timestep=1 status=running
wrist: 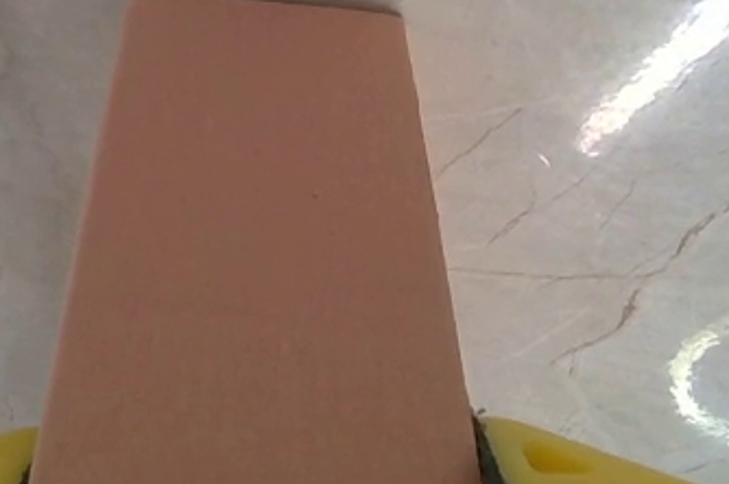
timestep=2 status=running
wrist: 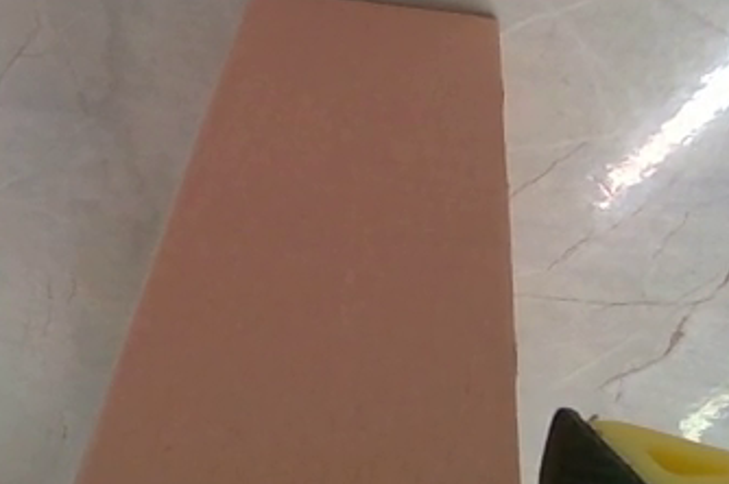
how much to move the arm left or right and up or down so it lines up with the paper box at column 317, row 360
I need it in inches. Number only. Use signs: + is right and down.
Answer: (0.2, -0.6)
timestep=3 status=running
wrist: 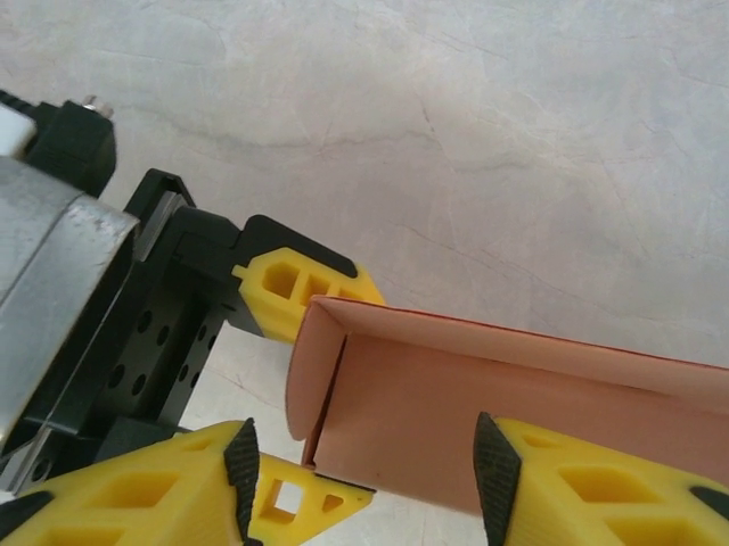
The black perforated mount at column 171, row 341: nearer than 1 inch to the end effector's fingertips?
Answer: No.
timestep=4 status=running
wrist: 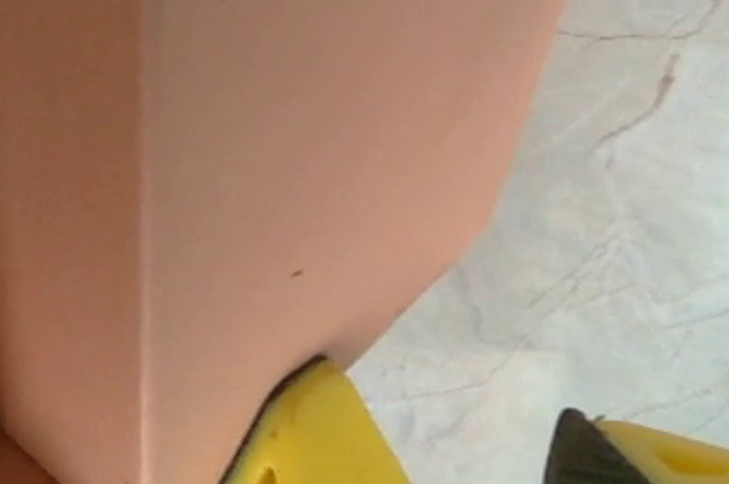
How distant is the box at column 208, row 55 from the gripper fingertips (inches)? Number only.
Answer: 1.9
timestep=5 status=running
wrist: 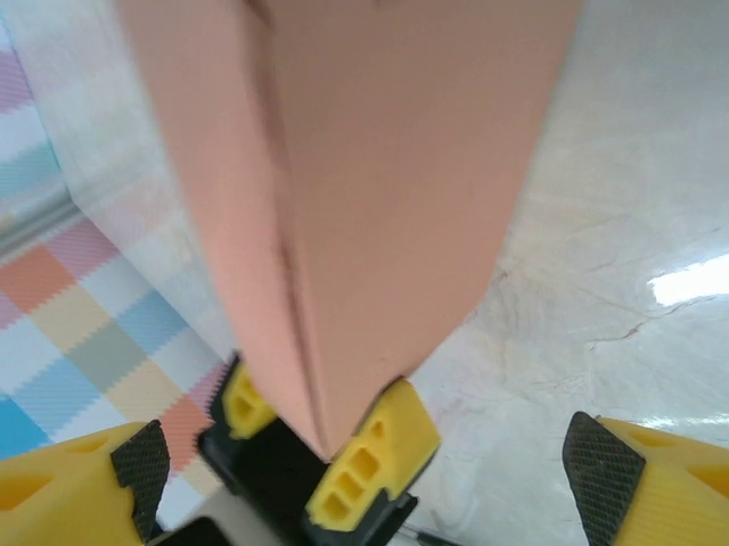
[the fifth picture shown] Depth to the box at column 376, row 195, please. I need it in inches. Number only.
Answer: 3.3
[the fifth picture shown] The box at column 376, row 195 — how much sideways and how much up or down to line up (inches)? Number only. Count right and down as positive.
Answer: (0.1, -1.9)
